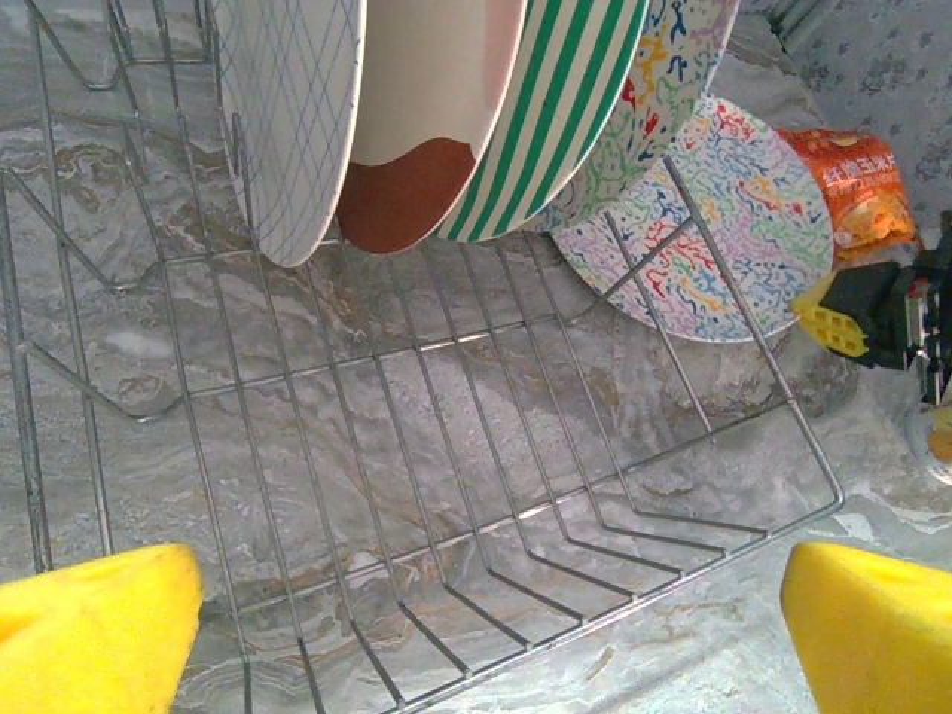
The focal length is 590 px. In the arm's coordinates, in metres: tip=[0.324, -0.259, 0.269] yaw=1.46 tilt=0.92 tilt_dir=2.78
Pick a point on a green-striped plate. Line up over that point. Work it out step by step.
Green-striped plate: pixel (576, 51)
Where the gripper would land: (344, 612)
Gap right in the picture ≈ 0.065 m
Gap up in the picture ≈ 0.236 m
Picture right, in the arm's axes = (cos(yaw), sin(yaw)) = (cos(1.46), sin(1.46)) = (0.111, 0.994)
Picture up, in the arm's axes = (-sin(yaw), cos(yaw)) = (-0.994, 0.111)
Move = gap right · picture right + gap up · picture up = 0.065 · (0.111, 0.994) + 0.236 · (-0.994, 0.111) = (-0.227, 0.091) m
Goal = tip + move = (0.324, -0.259) + (-0.227, 0.091) = (0.097, -0.168) m
Length of the move = √((-0.227)² + 0.091²) = 0.245 m
Lined up before moving (within 0.02 m)? 0.245 ≥ 0.02, so no
